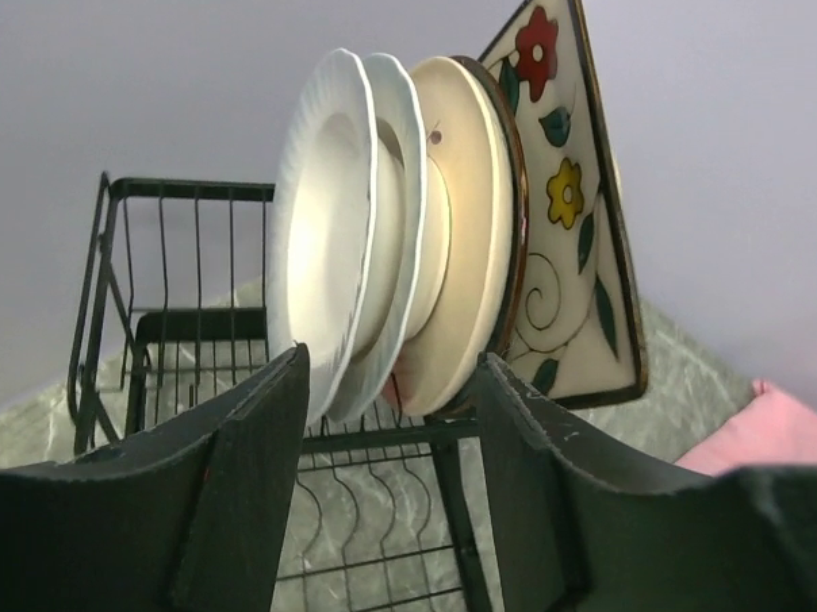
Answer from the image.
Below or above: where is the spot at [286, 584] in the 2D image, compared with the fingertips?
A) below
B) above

A

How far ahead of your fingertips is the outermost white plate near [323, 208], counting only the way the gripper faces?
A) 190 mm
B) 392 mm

A

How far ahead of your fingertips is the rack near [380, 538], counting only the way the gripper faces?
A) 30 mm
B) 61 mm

B

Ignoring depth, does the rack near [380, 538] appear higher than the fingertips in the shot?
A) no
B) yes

A

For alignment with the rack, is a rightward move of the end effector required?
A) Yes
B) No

B

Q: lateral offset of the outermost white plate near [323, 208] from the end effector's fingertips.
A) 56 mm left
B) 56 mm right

A

